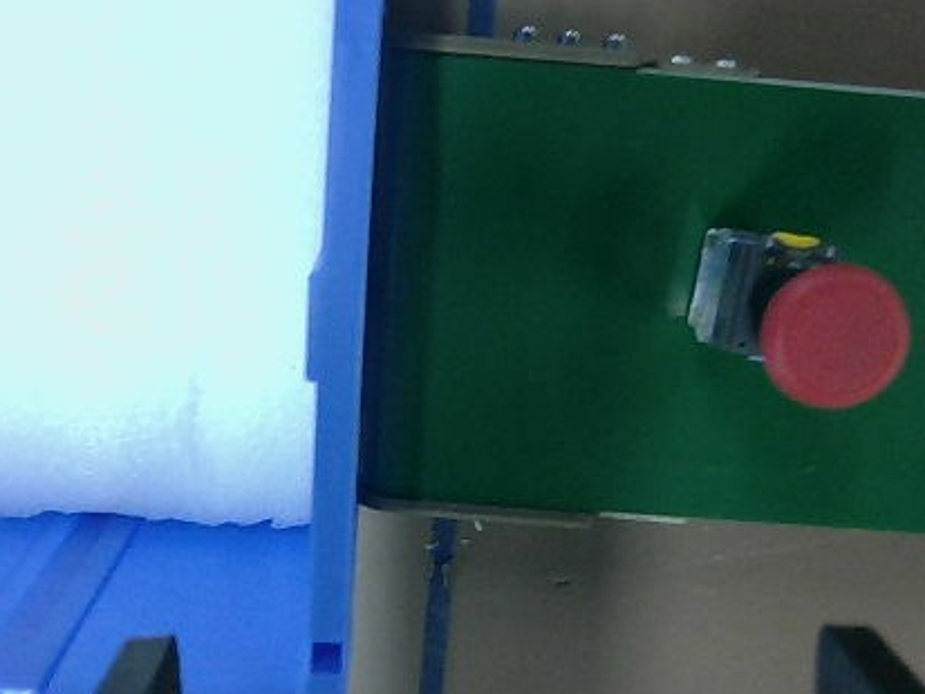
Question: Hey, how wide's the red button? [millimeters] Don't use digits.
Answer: Thirty-eight millimetres

